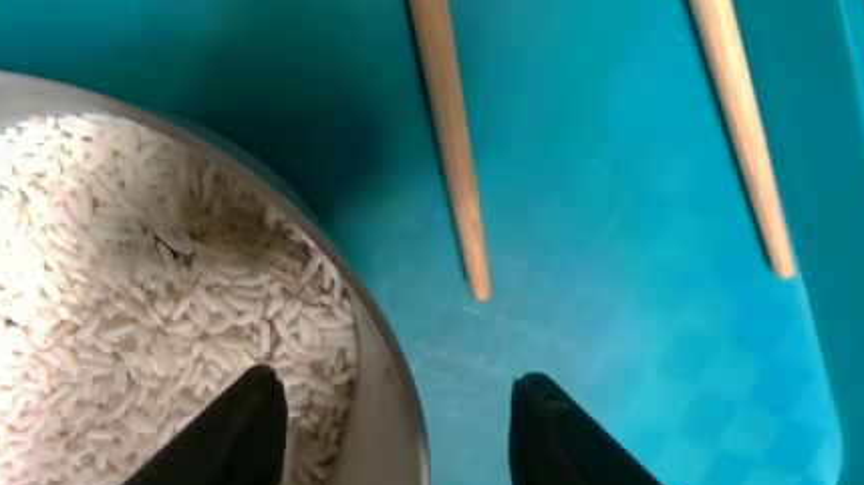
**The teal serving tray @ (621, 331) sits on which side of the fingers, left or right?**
Right

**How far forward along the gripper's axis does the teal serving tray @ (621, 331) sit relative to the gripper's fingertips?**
About 4.2 cm

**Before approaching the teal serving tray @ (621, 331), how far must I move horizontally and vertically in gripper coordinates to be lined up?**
Right 4.9 cm / down 2.2 cm

